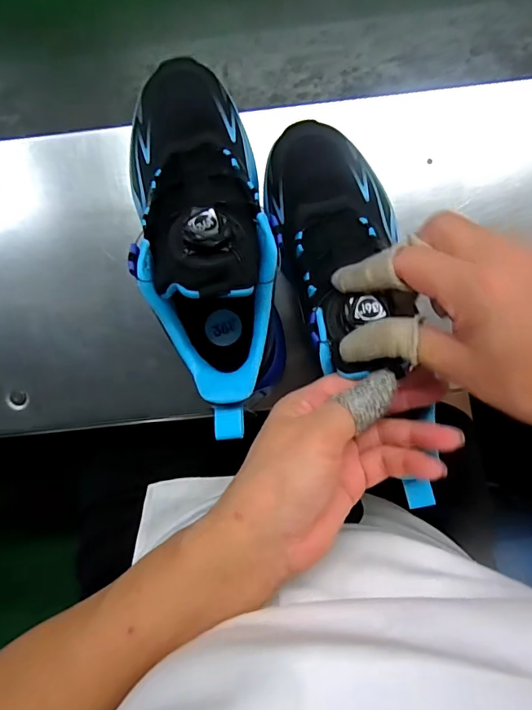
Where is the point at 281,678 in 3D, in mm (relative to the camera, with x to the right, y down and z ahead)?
(5, 111, 158)

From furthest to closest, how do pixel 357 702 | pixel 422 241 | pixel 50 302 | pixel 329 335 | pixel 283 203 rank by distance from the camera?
pixel 50 302 → pixel 283 203 → pixel 329 335 → pixel 422 241 → pixel 357 702

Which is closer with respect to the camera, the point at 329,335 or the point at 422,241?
the point at 422,241

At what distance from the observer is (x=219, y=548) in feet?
0.683

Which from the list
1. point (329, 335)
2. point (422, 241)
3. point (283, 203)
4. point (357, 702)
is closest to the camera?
point (357, 702)

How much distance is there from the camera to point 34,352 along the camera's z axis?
0.369 meters

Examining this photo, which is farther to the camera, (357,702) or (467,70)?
(467,70)

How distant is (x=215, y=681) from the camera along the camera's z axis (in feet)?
0.538

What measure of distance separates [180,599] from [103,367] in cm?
21.2

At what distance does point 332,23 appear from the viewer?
37.6 cm

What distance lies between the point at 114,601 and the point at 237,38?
411mm

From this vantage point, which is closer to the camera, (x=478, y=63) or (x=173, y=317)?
(x=173, y=317)

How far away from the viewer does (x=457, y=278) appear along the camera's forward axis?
204mm

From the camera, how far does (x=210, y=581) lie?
0.209 m

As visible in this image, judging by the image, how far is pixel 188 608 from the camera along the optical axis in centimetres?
20.7

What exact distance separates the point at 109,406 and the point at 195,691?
254 millimetres

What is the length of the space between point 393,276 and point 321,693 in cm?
17.8

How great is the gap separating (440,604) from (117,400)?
0.275m

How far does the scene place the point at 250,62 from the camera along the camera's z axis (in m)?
0.379

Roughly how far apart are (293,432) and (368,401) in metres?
0.046

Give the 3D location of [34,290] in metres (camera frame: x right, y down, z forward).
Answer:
(-0.183, -0.051, 0.365)

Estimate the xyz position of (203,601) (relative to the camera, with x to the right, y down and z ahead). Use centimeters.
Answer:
(-2.8, 11.2, 20.9)

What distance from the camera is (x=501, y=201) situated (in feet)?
1.195
